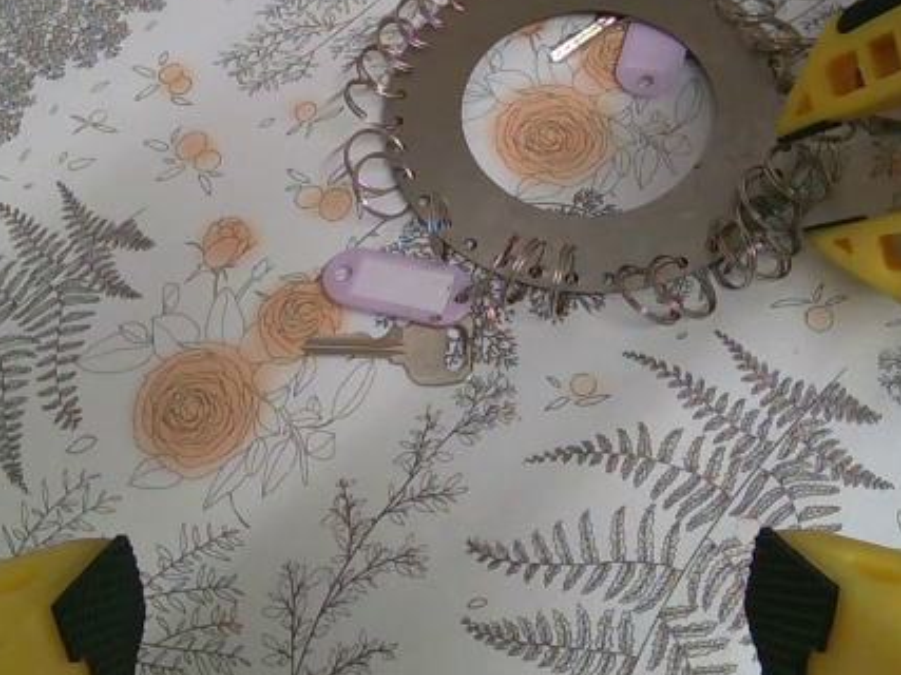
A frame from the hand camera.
Operator: How long is the lilac-tagged key at <374, 281> in reality? I need it in mm.
Robot: 43 millimeters.
Operator: Give the depth of the lilac-tagged key at <374, 281> relative to the camera. I need it in mm.
Robot: 259 millimeters.
Operator: open gripper how much for the lilac-tagged key at <374, 281>? I need it in mm.
Robot: 20 millimeters.
